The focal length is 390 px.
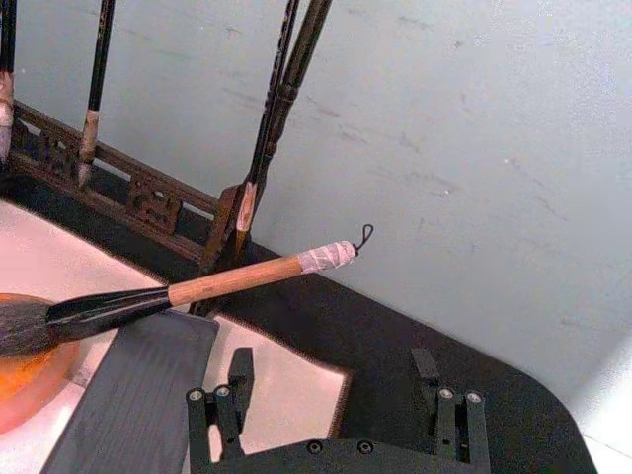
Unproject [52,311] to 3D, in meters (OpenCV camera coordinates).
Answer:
(-0.157, 0.045, 0.232)

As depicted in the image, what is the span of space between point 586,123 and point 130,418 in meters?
0.428

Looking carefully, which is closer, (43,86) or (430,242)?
(430,242)

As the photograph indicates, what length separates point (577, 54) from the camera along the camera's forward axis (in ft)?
1.114

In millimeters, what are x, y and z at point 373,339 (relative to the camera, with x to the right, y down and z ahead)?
(62, 105, 401)

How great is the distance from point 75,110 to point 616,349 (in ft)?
2.333

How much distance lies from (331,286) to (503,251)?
19.4 cm

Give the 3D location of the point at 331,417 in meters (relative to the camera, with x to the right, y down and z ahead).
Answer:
(0.013, 0.139, 0.299)

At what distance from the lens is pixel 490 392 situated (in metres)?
0.391

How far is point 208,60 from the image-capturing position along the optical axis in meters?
0.435

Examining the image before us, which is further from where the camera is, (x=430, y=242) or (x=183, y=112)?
(x=183, y=112)

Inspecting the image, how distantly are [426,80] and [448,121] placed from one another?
4.7 centimetres

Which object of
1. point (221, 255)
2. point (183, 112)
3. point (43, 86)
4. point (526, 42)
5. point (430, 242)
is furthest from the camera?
point (43, 86)

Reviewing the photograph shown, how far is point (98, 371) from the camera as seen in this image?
8.34 inches

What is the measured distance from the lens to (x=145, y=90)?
0.469 meters

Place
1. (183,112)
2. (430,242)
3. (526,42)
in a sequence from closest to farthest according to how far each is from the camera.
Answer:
1. (526,42)
2. (430,242)
3. (183,112)

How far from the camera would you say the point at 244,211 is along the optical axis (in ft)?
0.928

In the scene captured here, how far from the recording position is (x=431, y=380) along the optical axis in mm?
145

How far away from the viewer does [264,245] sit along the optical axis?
495 mm

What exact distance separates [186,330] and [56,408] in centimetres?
8.5

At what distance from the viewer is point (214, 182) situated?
0.485 m

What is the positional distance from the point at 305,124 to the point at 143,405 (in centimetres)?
32.0
